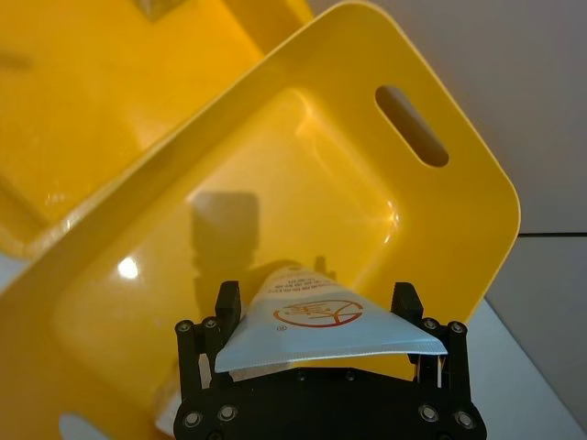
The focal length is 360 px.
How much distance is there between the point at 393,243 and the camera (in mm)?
355

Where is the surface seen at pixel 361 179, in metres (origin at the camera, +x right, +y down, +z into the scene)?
(0.064, -0.039, 0.346)

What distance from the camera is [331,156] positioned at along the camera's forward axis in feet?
1.102

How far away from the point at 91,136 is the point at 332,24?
18.9 centimetres

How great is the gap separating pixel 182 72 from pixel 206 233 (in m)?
0.131

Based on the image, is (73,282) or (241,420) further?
(73,282)

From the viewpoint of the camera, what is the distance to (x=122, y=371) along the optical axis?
267 millimetres

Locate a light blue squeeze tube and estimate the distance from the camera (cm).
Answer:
(316, 325), 14.3 cm

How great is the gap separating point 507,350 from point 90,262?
0.446 metres

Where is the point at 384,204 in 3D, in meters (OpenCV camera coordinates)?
(0.088, -0.015, 0.355)

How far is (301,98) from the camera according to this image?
0.323 m

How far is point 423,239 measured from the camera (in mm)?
332

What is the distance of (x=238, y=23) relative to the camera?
305 mm

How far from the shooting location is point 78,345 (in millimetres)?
256

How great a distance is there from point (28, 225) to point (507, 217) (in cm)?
32.8

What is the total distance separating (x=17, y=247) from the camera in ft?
0.610

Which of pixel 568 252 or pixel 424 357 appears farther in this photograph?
pixel 568 252

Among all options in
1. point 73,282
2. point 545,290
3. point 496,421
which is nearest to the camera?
point 73,282
